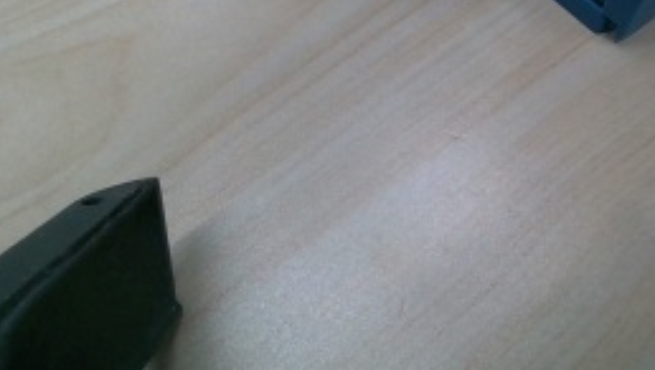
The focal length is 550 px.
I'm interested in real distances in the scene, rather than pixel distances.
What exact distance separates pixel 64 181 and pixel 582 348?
103 mm

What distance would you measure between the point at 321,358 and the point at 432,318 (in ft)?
0.07

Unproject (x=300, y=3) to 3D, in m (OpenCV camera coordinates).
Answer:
(-0.006, -0.043, 0.129)

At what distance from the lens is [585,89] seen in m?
0.11

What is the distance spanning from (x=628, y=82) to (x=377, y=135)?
0.06 meters

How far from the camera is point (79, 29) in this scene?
0.431ft

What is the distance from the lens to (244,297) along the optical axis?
0.10m

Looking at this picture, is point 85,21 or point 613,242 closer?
point 613,242

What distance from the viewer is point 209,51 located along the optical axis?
126mm

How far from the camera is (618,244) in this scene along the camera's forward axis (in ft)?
0.33

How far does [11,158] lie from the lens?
4.67 inches

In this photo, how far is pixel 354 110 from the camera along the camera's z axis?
4.58 inches

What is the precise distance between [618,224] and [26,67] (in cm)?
13.0

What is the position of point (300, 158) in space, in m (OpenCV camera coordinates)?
(-0.005, -0.005, 0.113)

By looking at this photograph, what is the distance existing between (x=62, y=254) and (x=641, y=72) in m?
0.12

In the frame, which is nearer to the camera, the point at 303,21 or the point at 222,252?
the point at 222,252

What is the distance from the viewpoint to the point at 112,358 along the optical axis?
2.85 inches

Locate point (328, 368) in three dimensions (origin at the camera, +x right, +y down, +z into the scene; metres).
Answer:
(0.001, 0.031, 0.095)

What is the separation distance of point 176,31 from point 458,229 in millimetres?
78

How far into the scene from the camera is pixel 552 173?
4.18 inches

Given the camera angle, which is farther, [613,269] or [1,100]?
[1,100]
